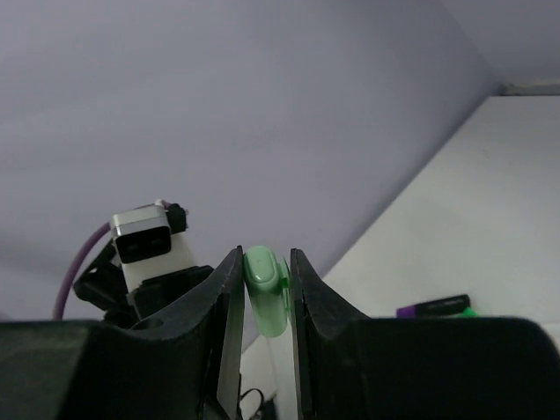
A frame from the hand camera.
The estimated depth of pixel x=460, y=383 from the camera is 0.03 m.
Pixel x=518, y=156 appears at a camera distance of 0.53 m.
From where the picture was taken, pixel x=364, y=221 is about 0.74 m away.
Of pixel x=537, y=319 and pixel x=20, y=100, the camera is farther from pixel x=20, y=100.
